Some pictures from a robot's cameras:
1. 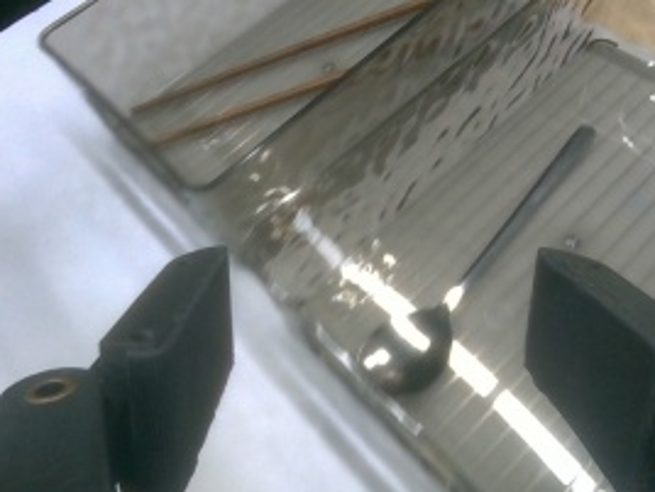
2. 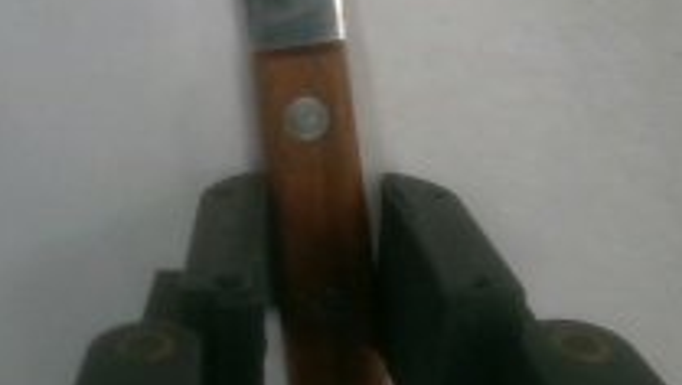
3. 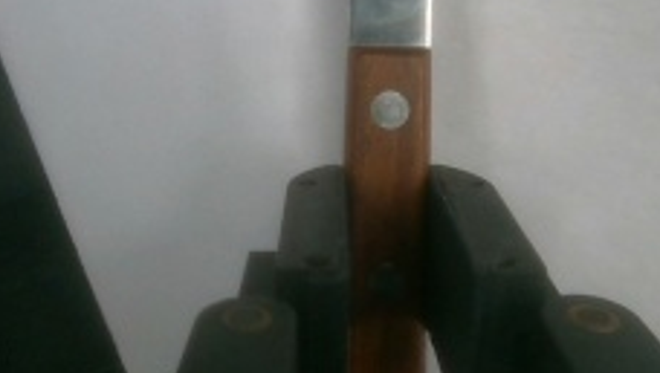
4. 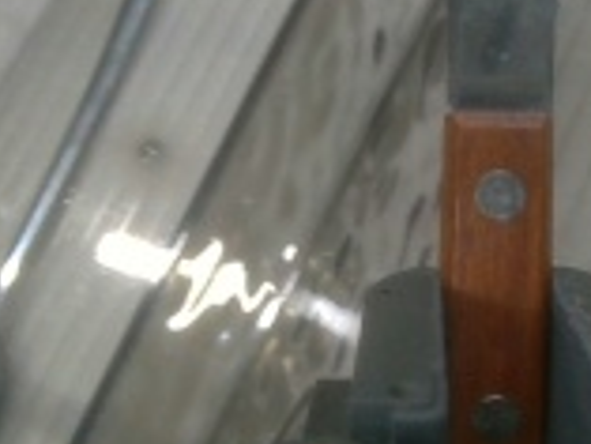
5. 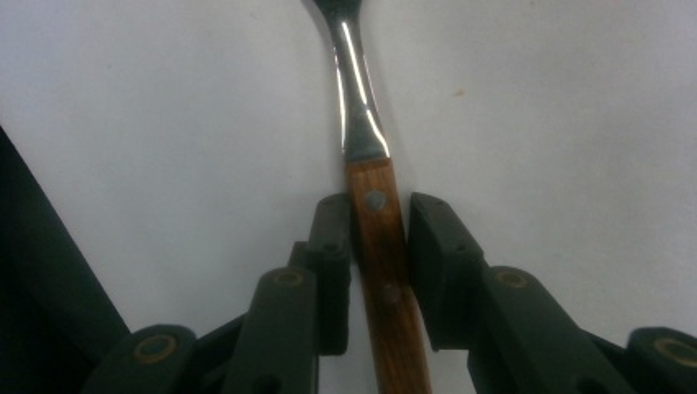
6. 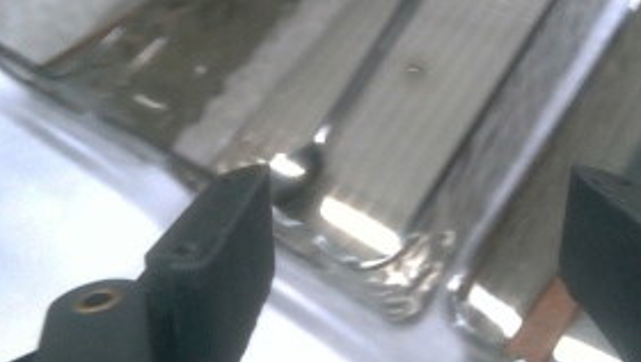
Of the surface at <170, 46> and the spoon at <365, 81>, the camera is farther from the surface at <170, 46>.
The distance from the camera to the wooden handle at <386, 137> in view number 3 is 8.8 centimetres.
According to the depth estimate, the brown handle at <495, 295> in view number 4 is 8.4 centimetres from the camera.
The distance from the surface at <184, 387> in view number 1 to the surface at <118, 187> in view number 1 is 27.7 centimetres.
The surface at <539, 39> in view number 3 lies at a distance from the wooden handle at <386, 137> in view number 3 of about 5.3 centimetres.
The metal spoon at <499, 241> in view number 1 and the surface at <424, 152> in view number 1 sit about 5.9 centimetres from each other.
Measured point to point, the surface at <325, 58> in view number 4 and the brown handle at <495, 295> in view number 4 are 12.0 centimetres apart.
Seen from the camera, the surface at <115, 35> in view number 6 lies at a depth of 38.0 centimetres.
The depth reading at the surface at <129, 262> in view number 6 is 27.5 centimetres.
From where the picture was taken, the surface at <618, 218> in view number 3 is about 12.9 centimetres away.
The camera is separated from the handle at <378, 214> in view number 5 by 8.6 centimetres.
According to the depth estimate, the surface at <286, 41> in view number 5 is 10.4 centimetres from the camera.
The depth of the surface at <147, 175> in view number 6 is 30.4 centimetres.
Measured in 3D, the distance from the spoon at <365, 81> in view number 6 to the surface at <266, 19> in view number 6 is 9.3 centimetres.
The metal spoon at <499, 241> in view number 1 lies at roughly 26.7 centimetres from the camera.
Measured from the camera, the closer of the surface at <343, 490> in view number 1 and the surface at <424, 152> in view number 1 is the surface at <343, 490> in view number 1.
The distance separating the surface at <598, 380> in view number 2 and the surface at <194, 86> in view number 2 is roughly 6.9 centimetres.
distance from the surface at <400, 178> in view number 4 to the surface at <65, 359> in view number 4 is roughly 12.5 centimetres
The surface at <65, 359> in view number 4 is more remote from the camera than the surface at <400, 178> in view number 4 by 7.1 centimetres.
